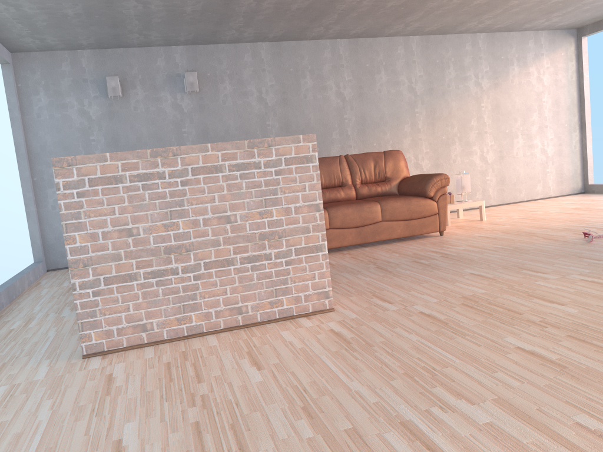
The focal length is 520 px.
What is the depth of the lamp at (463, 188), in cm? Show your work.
Edges: (465, 171), (467, 201)
Physical size ≈ 36.1 cm
Size in pixels = √((467 - 465)² + (201 - 171)²) = 30 px
Distance = focal length · physical size / size in pixels = 520 · 36.1 / 30 = 625.7 cm
